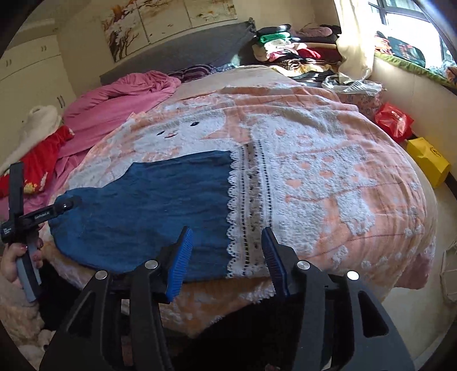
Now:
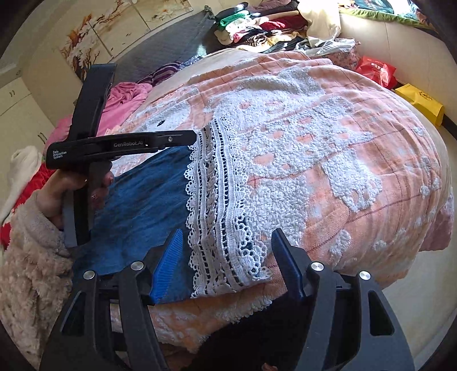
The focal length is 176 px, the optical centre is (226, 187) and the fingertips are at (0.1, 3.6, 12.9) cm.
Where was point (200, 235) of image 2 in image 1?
[244, 230]
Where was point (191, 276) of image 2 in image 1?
[227, 261]
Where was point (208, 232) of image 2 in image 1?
[253, 228]
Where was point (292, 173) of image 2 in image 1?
[313, 198]
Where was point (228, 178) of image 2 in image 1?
[270, 191]
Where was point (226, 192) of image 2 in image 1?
[269, 202]
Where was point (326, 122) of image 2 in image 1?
[344, 164]
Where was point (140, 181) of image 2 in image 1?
[176, 174]
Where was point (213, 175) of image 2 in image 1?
[256, 186]
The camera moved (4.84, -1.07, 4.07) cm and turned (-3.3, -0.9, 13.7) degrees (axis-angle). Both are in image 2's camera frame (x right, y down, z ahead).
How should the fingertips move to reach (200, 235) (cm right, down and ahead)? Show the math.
In image 1: (244, 230)
Lens distortion: small
With the camera's turn undone = (244, 230) rotated by (3.3, 0.9, -13.7) degrees = (255, 214)
Parallax in x = 255 - 200 = 55 px
Pixels from centre = 255 - 226 = 29 px
Depth = (focal length * move right - pixels from centre * move ahead) / parallax = (176 * 4.84 - 29 * 4.07) / 55 = (851.84 - 118.03) / 55 = 733.81 / 55 = 13.3 cm
Right of the camera ≈ -2.1 cm
Down from the camera ≈ 3.8 cm
Offset = (right, down, depth) - fingertips = (-2.1, 3.8, 13.3) - (0.1, 3.6, 12.9) = (-2.2, 0.2, 0.4) cm
Would closing now pinch that exact spot? maybe
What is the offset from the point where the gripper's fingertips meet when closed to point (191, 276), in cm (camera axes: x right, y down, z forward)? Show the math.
In image 1: (227, 261)
Lens distortion: too large to triangulate
Depth by eye ≈ 13.6 cm
Right of the camera ≈ -3.1 cm
Down from the camera ≈ 7.7 cm
Offset = (right, down, depth) - fingertips = (-3.1, 7.7, 13.6) - (0.1, 3.6, 12.9) = (-3.2, 4.1, 0.7) cm
Would closing now pinch that exact spot? no
